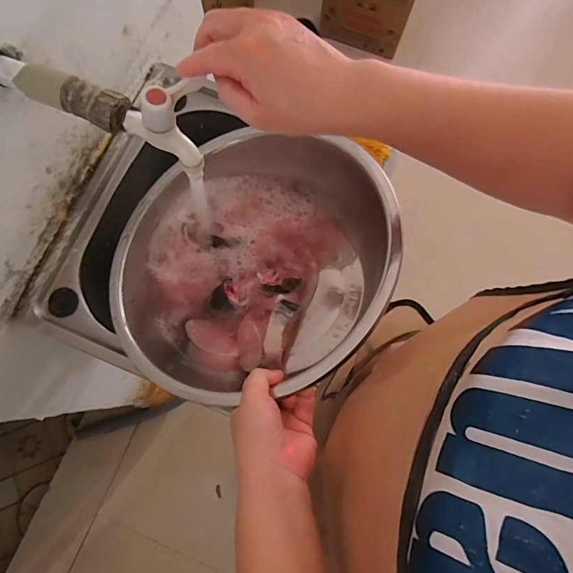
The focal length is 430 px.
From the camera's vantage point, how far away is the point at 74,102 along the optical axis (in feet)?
1.247

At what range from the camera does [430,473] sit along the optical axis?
0.216 m

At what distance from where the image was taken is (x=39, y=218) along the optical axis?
51.9cm

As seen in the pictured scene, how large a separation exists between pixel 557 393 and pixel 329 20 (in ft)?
5.715

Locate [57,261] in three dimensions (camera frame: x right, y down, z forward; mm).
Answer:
(-301, -33, 560)

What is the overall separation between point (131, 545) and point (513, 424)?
1.381m

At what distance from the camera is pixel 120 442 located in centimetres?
130.4

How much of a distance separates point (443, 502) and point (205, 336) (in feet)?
1.231

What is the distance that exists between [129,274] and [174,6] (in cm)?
40.6

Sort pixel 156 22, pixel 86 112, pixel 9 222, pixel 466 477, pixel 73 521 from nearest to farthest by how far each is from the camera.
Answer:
1. pixel 466 477
2. pixel 86 112
3. pixel 9 222
4. pixel 156 22
5. pixel 73 521

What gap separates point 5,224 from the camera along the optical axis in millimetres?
475

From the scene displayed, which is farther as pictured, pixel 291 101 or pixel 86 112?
pixel 86 112

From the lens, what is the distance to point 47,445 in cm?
136.2

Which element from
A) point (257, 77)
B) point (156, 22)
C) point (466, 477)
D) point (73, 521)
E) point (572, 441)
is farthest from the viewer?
point (73, 521)

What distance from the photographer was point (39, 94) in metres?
0.393

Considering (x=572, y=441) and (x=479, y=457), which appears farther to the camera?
(x=479, y=457)

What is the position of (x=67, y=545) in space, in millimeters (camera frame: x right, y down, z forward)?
(-644, 761, 1255)

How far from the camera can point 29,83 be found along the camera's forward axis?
1.274 ft

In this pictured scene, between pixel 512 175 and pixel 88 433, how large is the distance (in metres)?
1.343

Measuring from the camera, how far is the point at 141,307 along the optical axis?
52.7 cm

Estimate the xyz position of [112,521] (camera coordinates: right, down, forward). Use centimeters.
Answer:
(-51.9, 69.8, 127.3)

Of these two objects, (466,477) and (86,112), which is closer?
(466,477)

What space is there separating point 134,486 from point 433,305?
1121mm
